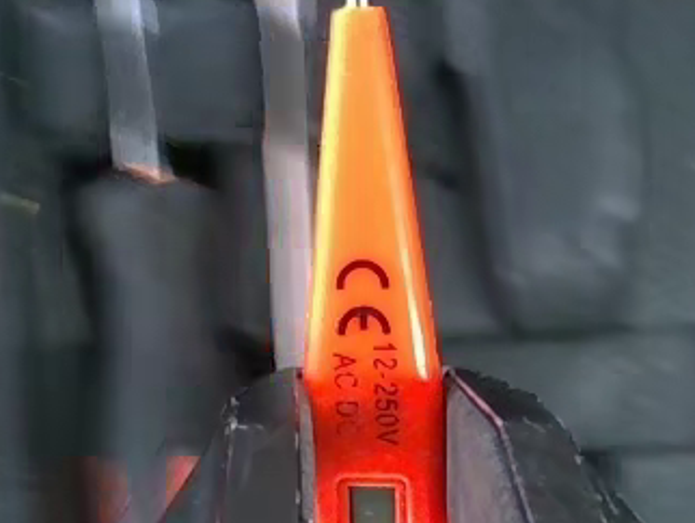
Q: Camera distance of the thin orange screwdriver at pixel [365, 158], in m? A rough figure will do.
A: 0.10 m, roughly.
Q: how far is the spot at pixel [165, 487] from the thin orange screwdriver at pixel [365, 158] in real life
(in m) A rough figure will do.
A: Roughly 0.05 m.
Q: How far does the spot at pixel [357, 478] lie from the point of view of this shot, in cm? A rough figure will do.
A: Estimated at 10 cm.
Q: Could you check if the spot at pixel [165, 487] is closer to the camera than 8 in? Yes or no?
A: yes
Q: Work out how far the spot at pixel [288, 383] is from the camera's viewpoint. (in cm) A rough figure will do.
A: Its depth is about 10 cm.
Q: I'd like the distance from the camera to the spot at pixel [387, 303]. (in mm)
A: Looks like 99 mm.
